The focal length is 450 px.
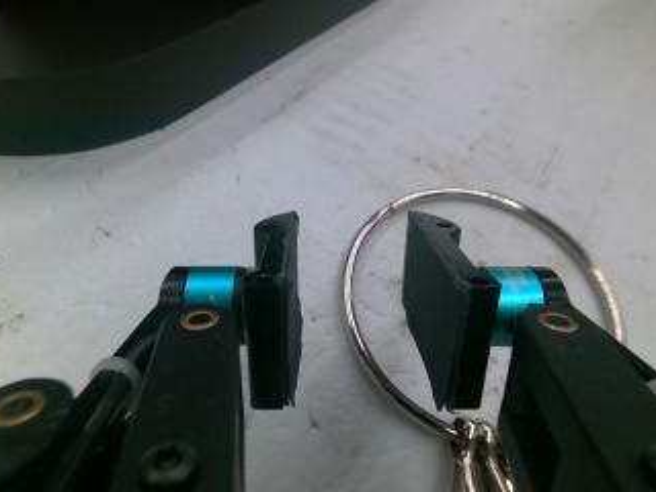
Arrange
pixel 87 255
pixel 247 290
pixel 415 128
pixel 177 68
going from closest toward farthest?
pixel 247 290, pixel 87 255, pixel 177 68, pixel 415 128

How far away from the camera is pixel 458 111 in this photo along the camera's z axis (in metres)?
0.191

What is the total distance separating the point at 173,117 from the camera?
0.533 ft

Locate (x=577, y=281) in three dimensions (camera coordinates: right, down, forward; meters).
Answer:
(0.082, 0.012, 0.149)

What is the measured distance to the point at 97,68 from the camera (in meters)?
0.131

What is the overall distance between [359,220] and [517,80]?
120 millimetres

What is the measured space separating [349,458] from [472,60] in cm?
18.7

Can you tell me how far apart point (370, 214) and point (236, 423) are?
4.28 inches

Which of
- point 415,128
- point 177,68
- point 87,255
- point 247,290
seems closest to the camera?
point 247,290

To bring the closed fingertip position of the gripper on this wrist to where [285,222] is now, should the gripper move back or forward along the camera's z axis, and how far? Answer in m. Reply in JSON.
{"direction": "back", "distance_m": 0.025}

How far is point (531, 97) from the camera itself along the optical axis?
204 millimetres

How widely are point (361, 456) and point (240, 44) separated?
146mm

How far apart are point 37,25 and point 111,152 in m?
0.086

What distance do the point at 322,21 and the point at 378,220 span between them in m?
0.111

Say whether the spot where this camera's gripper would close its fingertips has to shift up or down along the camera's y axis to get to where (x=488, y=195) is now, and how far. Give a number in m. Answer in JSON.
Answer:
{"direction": "up", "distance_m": 0.026}

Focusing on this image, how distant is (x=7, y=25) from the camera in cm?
18.2

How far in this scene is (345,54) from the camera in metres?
0.203

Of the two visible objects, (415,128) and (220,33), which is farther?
(415,128)

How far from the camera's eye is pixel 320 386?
117mm

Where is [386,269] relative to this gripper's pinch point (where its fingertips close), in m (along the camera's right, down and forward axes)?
(0.012, 0.000, 0.027)

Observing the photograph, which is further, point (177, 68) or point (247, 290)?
point (177, 68)

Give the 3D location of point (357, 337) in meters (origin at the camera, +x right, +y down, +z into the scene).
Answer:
(0.008, 0.026, 0.125)

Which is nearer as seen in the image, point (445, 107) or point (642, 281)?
point (642, 281)

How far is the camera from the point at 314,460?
0.107 m

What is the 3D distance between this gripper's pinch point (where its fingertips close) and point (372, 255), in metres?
0.031

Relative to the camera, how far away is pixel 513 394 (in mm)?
73

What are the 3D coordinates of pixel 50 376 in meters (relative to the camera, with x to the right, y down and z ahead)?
(-0.070, 0.033, 0.109)
